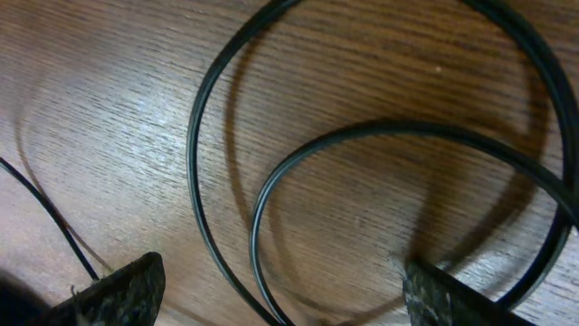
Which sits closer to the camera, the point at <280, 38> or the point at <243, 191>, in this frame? the point at <280, 38>
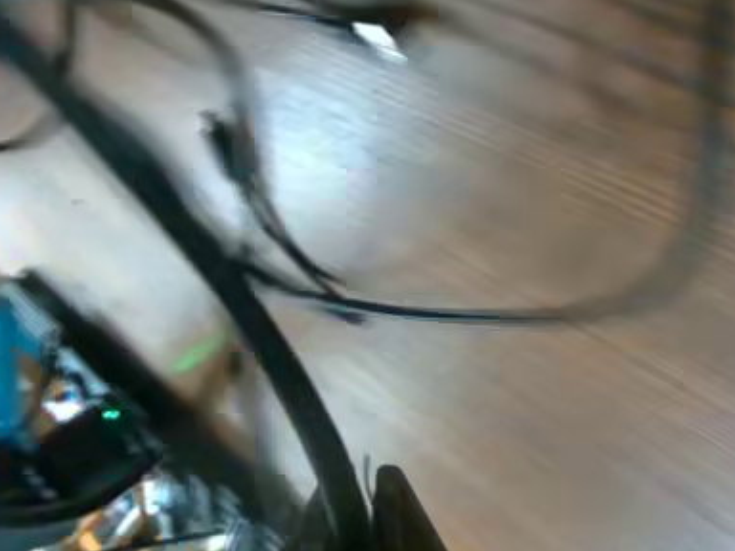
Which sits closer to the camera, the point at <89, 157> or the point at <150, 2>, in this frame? the point at <150, 2>
